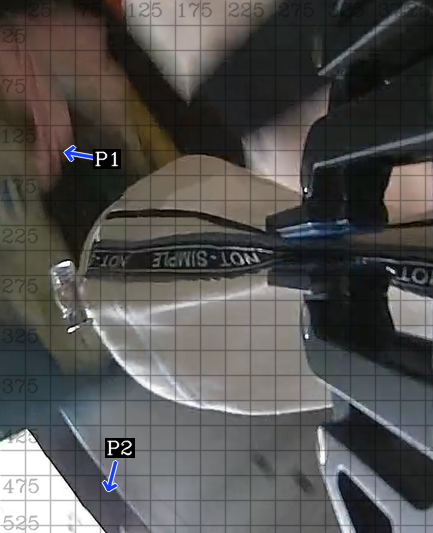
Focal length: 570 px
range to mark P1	111 centimeters
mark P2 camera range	157 centimeters
